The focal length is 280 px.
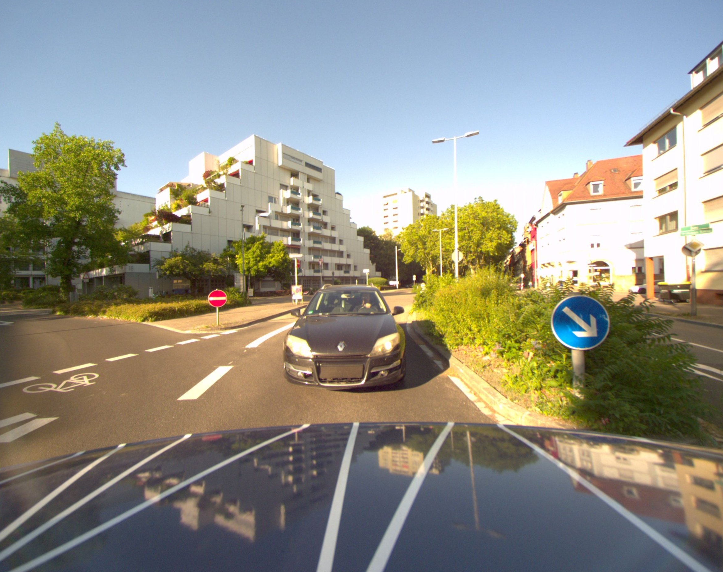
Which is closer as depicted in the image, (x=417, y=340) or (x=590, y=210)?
(x=417, y=340)

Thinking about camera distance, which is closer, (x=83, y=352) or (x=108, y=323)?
(x=83, y=352)

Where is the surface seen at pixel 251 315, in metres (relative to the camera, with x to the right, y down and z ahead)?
(-5.49, 1.47, 13.89)

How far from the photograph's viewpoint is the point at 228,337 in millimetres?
8489

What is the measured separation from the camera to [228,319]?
12.8 meters

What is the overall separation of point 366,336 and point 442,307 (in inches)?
107

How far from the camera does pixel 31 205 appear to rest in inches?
910

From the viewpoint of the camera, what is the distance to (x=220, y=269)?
33.0 meters

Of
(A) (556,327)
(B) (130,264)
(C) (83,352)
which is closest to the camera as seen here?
(A) (556,327)

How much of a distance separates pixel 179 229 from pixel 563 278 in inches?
2041

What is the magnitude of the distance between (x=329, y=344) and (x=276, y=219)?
47197 millimetres

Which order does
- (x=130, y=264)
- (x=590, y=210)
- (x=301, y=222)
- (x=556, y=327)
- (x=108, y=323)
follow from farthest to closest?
(x=301, y=222), (x=590, y=210), (x=130, y=264), (x=108, y=323), (x=556, y=327)

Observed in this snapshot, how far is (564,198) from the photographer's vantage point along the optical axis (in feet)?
126

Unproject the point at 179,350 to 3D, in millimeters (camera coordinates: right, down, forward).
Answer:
(-4609, 1626, 7009)

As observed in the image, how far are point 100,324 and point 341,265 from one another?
5106 centimetres

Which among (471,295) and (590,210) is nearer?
(471,295)

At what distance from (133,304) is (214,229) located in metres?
26.0

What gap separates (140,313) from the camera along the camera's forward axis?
11.9 metres

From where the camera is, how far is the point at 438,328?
6.03 metres

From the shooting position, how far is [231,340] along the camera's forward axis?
7955mm

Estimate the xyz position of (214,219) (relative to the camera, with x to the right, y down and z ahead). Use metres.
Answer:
(-21.27, -9.55, 39.74)

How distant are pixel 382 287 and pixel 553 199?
31640 mm

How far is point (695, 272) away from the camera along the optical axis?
1718 centimetres
